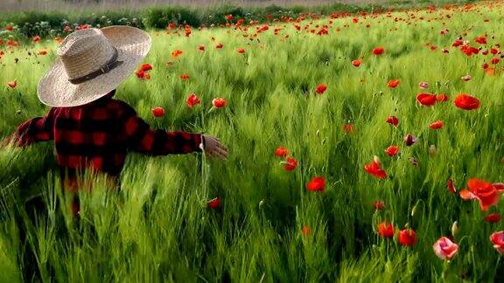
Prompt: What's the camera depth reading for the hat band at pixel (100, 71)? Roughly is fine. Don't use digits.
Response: two hundred fifty-eight centimetres

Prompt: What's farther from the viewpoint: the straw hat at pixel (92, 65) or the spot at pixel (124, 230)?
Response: the straw hat at pixel (92, 65)

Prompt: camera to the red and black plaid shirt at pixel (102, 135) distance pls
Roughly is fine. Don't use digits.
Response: two hundred fifty-four centimetres

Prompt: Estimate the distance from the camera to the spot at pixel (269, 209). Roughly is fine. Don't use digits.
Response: two hundred twenty-five centimetres

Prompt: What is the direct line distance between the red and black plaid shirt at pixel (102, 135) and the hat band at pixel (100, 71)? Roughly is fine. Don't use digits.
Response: twenty-three centimetres

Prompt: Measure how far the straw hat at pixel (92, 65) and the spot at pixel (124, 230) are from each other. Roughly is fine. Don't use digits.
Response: eighty-six centimetres

